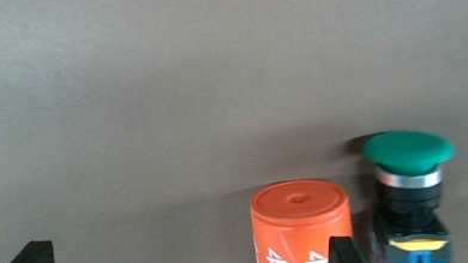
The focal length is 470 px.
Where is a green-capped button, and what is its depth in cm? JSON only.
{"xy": [409, 153], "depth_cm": 20.9}
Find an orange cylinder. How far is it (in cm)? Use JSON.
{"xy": [295, 213], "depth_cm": 20.8}
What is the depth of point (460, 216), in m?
0.235
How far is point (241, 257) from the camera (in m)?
0.249
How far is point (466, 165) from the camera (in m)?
0.231
